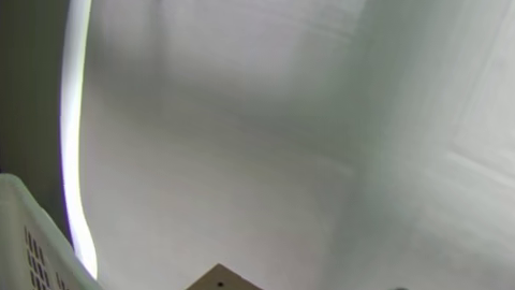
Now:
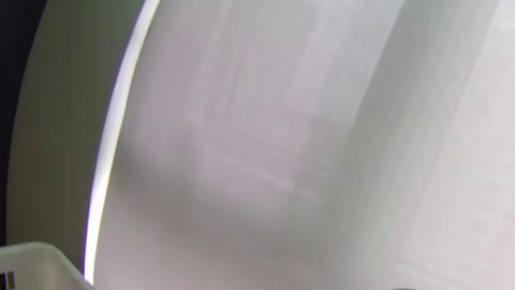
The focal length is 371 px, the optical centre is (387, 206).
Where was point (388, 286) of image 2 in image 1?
[440, 187]
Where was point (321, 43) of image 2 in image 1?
out of view
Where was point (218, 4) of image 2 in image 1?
out of view
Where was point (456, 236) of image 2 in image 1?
out of view
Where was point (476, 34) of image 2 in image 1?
out of view
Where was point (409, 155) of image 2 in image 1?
out of view
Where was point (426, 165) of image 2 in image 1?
out of view
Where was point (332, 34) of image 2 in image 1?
out of view
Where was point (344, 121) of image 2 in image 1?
out of view
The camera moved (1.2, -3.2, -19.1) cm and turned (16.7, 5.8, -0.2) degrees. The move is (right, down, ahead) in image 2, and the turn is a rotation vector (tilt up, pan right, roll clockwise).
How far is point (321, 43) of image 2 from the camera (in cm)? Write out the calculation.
Match in image 1: out of view, so can't triangulate
Depth by eye ~ 50.1 cm
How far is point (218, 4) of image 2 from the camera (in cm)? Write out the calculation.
Match in image 1: out of view, so can't triangulate
Depth by eye ~ 51.8 cm
